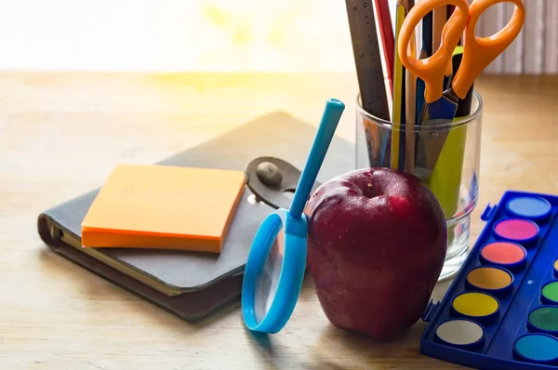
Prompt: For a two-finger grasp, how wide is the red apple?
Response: 6.6 cm

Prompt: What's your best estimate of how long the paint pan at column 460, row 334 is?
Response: Best guess, 2.3 cm.

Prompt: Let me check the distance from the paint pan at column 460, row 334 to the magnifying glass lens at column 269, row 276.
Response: That's roughly 10.5 cm.

